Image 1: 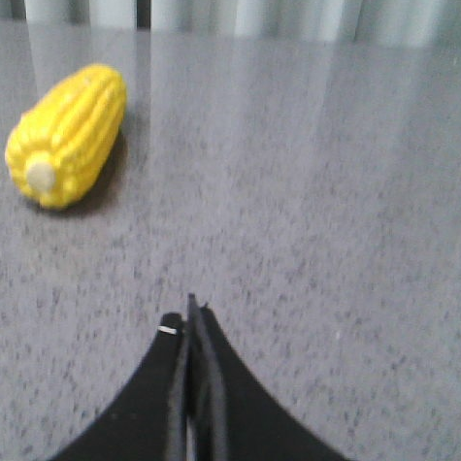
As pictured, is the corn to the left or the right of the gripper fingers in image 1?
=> left
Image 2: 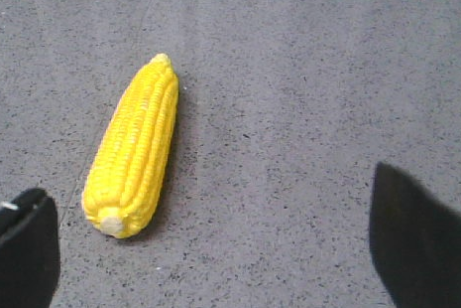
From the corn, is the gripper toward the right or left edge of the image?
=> right
